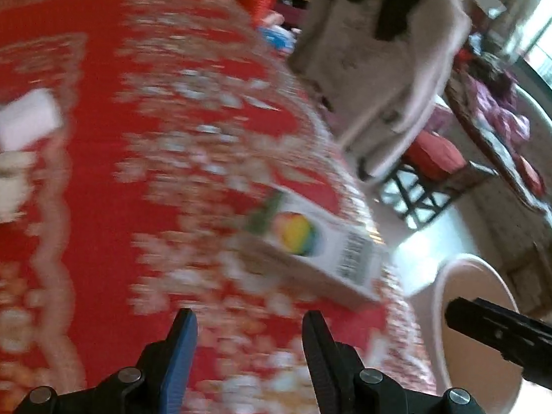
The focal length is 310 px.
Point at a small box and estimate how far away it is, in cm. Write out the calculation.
Location: (306, 244)
Endpoints: (251, 213), (378, 281)
Apparent size = √((378 - 251)² + (281 - 213)²) = 144 px
True size ≈ 10.2 cm
Depth = focal length · true size / apparent size = 310 · 10.2 / 144 = 22.0 cm
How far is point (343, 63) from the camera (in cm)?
73.8
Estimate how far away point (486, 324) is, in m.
0.12
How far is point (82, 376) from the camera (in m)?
0.15
